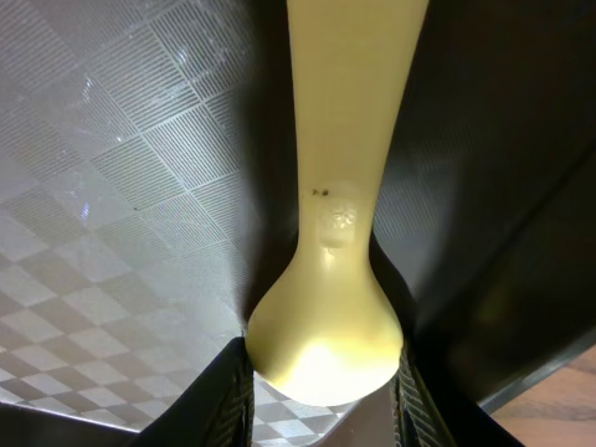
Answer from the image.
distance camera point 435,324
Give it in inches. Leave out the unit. 3
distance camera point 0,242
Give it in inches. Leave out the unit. 4
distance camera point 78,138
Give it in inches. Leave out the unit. 3
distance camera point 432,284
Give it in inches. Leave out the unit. 3
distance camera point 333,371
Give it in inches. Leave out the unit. 3
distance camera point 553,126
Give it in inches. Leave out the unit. 2
